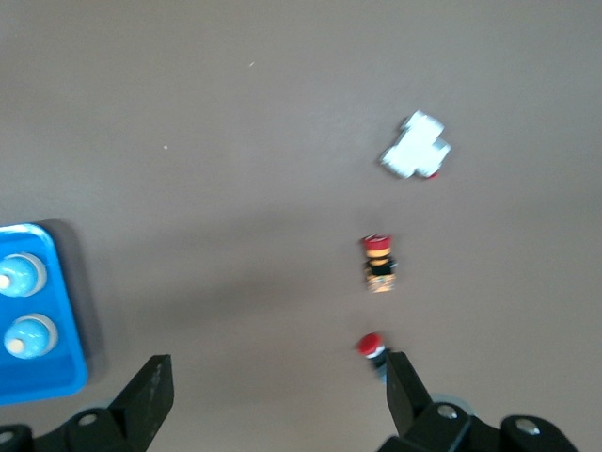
What is the depth value of the point at x=72, y=153 (m)?
0.519 metres.
How far is the point at x=346, y=141 from me, looking through this camera (m)?
0.510 metres.
Estimate depth: the point at x=492, y=312. Answer in m.
0.545 metres.
In this picture, how far from the camera is the point at x=435, y=221 (m)?
0.525 metres.
Please tell me the depth of the point at x=184, y=226 as seen from the camera. Answer in m.
0.533 metres.
How far does the camera sit from the point at x=194, y=106 (m)?
0.507 metres.
How far away from the viewer does the point at x=404, y=281 sit (m)?
0.539 metres.
